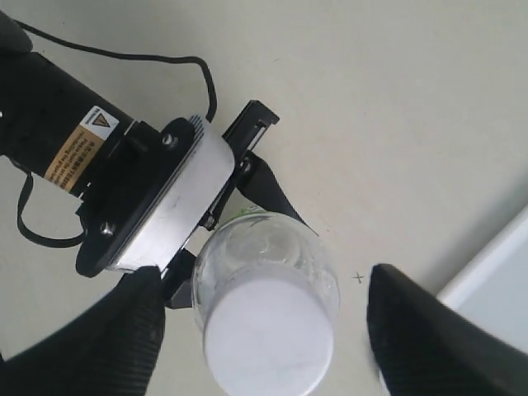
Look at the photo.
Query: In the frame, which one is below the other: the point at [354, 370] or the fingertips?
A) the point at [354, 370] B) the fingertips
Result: A
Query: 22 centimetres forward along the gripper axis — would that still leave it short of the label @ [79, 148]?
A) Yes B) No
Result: B
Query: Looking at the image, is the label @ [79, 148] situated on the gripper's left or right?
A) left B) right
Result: A
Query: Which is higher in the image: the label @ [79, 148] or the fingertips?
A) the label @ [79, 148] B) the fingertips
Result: A
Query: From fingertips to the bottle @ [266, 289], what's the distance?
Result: 0.3 centimetres
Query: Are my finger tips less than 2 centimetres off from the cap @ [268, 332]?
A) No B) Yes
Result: B
